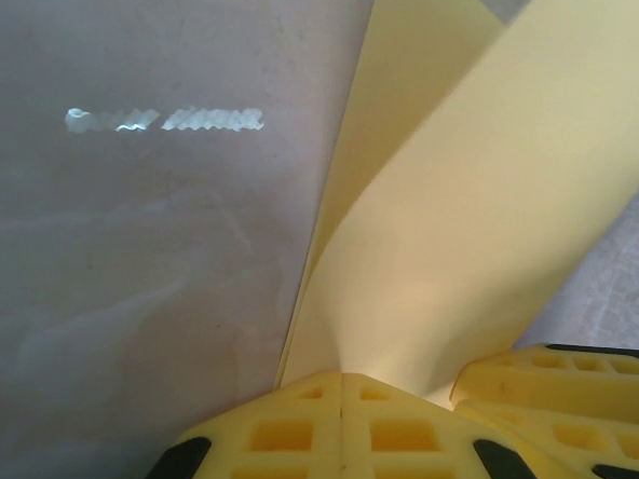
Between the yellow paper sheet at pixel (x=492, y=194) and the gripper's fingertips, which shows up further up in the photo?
the yellow paper sheet at pixel (x=492, y=194)
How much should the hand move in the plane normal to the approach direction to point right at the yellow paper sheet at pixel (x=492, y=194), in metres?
0.040 metres right, then 0.033 metres up
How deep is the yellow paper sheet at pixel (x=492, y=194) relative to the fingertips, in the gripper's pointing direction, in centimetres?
about 3.9 centimetres
